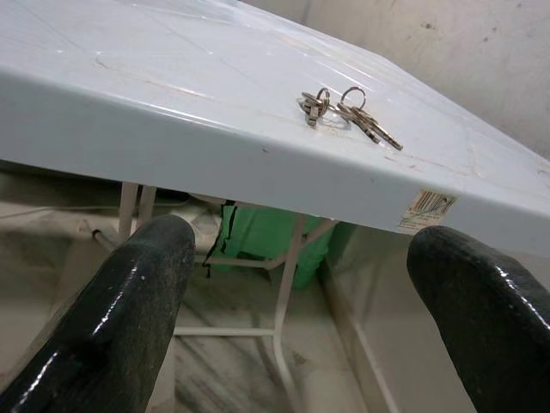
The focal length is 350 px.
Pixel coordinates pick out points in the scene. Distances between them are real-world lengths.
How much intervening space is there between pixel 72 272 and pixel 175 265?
97.2 cm

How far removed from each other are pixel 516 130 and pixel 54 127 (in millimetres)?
844

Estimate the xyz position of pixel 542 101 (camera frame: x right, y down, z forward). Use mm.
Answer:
(533, -214, 687)

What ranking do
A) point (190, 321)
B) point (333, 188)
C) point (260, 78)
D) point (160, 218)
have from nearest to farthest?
point (160, 218) < point (333, 188) < point (260, 78) < point (190, 321)

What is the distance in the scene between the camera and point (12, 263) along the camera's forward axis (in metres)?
0.85

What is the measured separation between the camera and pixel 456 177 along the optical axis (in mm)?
255

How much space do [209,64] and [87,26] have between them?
0.08 m

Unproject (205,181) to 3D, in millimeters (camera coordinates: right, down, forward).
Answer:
(-39, -13, 184)

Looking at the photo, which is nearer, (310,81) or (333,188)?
(333,188)

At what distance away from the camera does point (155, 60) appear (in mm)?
221

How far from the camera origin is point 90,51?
0.19 metres

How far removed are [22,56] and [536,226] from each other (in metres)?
0.36

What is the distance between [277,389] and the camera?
2.789ft

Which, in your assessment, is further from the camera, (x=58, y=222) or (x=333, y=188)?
(x=58, y=222)

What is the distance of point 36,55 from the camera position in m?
0.16

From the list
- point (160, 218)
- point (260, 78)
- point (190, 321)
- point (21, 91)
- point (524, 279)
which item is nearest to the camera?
point (524, 279)

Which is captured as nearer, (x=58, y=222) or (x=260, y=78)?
(x=260, y=78)

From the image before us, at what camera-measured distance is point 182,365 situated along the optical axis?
82.0 centimetres

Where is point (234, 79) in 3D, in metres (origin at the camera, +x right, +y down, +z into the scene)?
(-0.032, -0.093, 0.251)

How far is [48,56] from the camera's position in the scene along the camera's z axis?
0.17m

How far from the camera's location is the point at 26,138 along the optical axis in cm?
15.1

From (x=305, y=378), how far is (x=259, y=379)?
0.13 m

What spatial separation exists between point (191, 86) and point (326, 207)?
11.0cm
